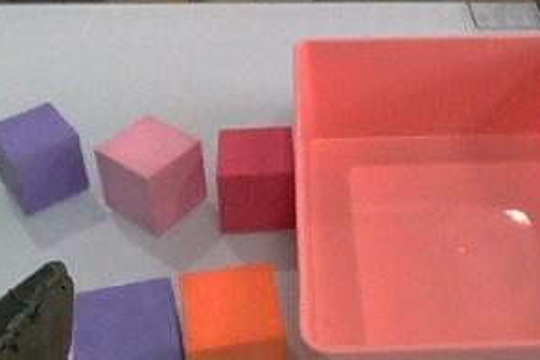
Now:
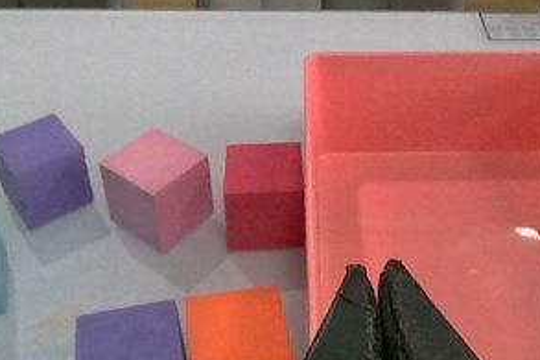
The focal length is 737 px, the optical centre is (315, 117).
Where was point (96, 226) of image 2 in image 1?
[92, 211]
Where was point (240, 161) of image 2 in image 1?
[232, 145]
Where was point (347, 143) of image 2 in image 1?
[337, 128]
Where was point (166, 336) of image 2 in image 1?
[161, 312]
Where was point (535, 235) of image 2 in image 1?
[521, 215]
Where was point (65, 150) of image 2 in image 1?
[60, 137]
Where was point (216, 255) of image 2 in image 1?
[210, 237]
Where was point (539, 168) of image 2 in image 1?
[525, 151]
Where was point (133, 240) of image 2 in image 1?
[128, 225]
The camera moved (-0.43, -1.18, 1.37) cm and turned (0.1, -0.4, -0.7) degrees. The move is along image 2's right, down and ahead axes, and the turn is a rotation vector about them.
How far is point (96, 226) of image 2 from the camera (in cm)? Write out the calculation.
Same point in image 1: (92, 211)
Lens distortion: small
Without the rotation = (92, 211) rotated by (-0.1, 0.4, 0.7) degrees = (96, 209)
Parallax in y = 209 - 226 = -17 px
Pixels from centre = 209 - 117 = 92 px
Depth = (focal length * move down - pixels from centre * move ahead) / parallax = (737 * (-1.18) - 92 * 1.37) / (-17) = (-869.66 - 126.04) / (-17) = -995.7 / (-17) = 58.6 cm
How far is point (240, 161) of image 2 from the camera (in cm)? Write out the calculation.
Same point in image 1: (232, 145)
Lens distortion: small
Without the rotation = (232, 145) rotated by (-0.1, 0.4, 0.7) degrees = (237, 145)
Parallax in y = 145 - 161 = -16 px
Pixels from centre = 145 - 117 = 28 px
Depth = (focal length * move down - pixels from centre * move ahead) / parallax = (737 * (-1.18) - 28 * 1.37) / (-16) = (-869.66 - 38.36) / (-16) = -908.02 / (-16) = 56.8 cm
